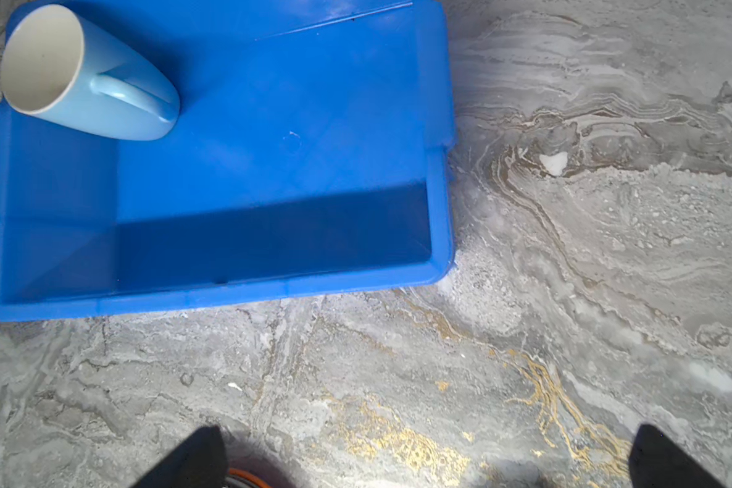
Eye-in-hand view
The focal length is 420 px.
Camera-to-light blue mug range?
Answer: I'd estimate 30.8 cm.
Width of the light blue mug please.
Answer: It's about 7.7 cm across.
The bright blue plastic bin is how far from the camera?
Answer: Close to 37.3 cm.
Checking: how far is the bright blue plastic bin at x=288, y=194 from the light blue mug at x=78, y=81?
Answer: approx 16.8 cm
